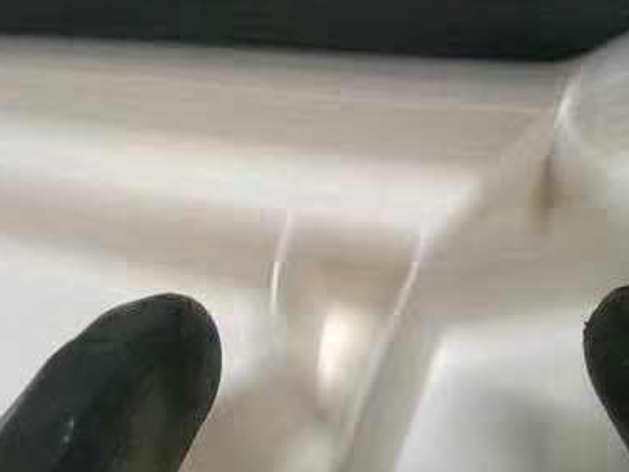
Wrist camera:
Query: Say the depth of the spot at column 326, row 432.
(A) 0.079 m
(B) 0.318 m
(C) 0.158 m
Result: (C) 0.158 m
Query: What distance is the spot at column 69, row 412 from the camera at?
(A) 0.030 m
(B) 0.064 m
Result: (B) 0.064 m
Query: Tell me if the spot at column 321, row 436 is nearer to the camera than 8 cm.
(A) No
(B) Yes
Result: (A) No
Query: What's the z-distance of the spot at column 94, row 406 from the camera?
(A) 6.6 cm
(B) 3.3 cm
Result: (A) 6.6 cm
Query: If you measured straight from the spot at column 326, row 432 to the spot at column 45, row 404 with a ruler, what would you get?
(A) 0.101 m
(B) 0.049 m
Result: (A) 0.101 m
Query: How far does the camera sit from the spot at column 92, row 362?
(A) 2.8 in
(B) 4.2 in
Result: (A) 2.8 in
